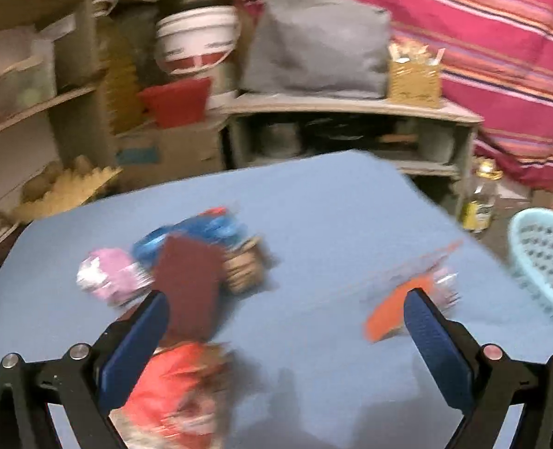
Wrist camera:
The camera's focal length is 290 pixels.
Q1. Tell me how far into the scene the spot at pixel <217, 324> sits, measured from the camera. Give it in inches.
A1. Estimated at 10.1 inches.

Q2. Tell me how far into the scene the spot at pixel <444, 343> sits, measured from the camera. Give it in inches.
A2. Estimated at 2.8 inches.

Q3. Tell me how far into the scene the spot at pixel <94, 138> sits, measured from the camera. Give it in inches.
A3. Estimated at 28.1 inches.

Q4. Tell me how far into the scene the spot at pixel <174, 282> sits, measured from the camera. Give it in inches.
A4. Estimated at 9.2 inches.

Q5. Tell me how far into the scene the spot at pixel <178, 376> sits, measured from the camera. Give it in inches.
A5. Estimated at 6.1 inches.

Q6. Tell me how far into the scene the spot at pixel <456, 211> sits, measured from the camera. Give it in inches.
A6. Estimated at 33.3 inches.

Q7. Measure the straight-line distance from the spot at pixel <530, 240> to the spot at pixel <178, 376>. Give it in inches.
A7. Roughly 20.7 inches in a straight line.

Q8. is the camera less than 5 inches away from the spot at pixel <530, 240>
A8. no

